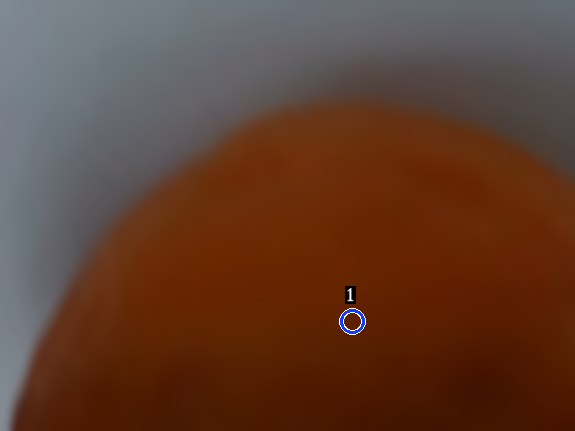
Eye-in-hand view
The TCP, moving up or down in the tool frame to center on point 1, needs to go 2 cm up.
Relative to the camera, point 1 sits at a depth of 9 cm.
